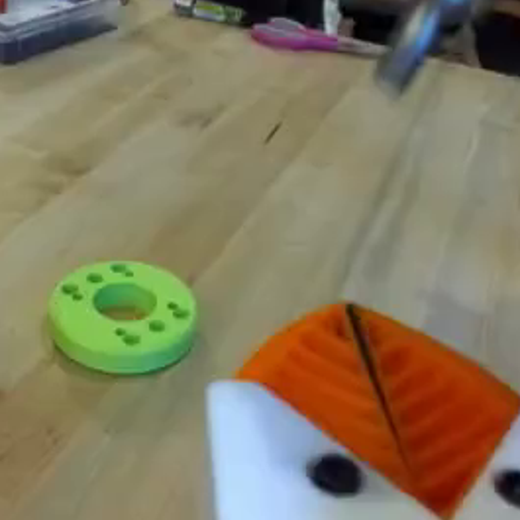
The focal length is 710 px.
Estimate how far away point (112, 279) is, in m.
0.438
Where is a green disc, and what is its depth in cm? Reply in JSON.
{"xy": [122, 303], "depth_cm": 44.1}
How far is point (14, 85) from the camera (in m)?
0.711
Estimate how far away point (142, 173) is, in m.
0.591
